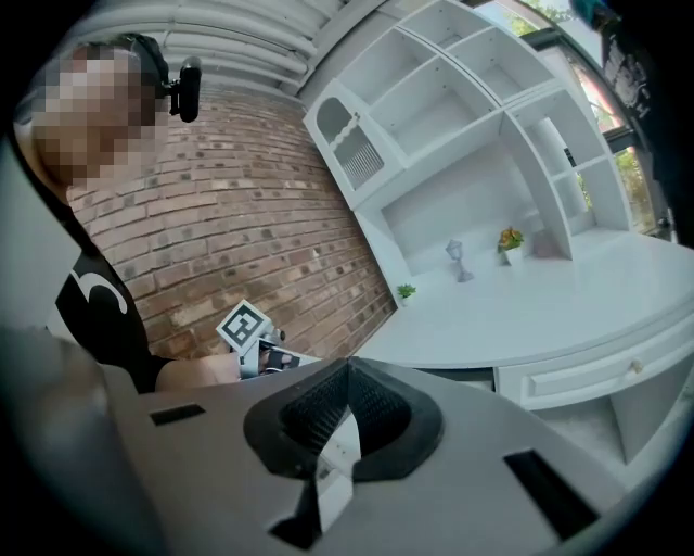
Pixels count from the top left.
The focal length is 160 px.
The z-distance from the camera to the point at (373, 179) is 24.0 inches.
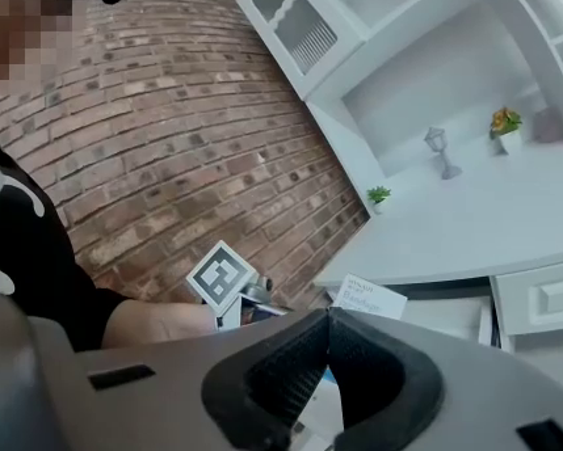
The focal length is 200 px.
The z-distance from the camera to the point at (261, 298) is 9.4 inches.
